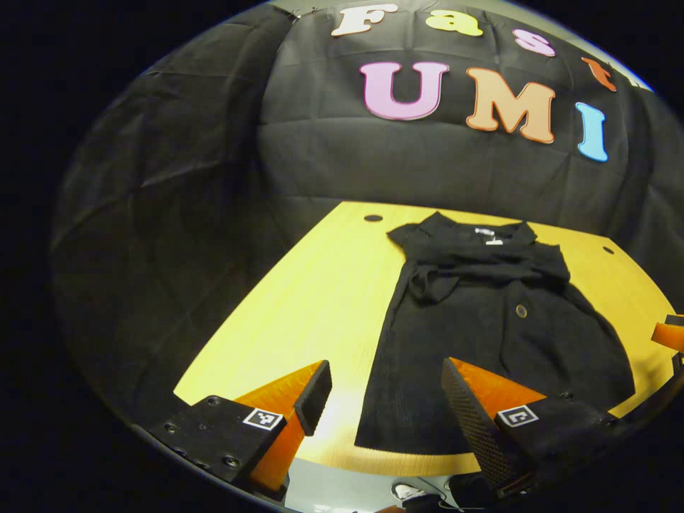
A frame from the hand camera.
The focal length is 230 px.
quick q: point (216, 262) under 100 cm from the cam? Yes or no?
Yes.

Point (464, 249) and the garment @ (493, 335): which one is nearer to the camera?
The garment @ (493, 335).

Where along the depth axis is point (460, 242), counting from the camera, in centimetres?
~39.4 cm.

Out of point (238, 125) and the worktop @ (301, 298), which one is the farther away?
Point (238, 125).

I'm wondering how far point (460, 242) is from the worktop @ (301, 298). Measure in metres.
~0.316 m.

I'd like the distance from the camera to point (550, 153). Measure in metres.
~0.430 m.

